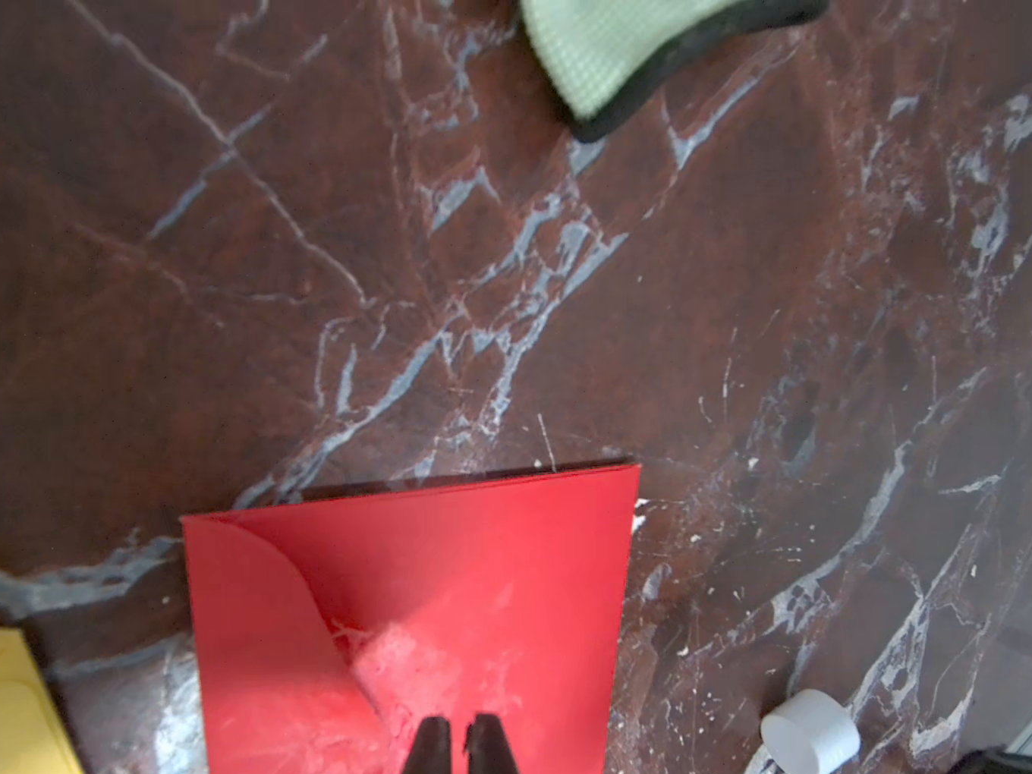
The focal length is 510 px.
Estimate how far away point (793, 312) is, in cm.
15.6
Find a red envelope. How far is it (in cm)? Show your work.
Pixel: (484, 567)
Edges: (203, 717), (614, 671)
Span in the image = √((614 − 203)² + (717 − 671)²) = 414 px
Physical span ≈ 10.9 cm
Distance from the camera = focal length × physical span / span in the image = 510 × 10.9 / 414 = 13.4 cm
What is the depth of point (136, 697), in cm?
9.8
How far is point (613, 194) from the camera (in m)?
0.12
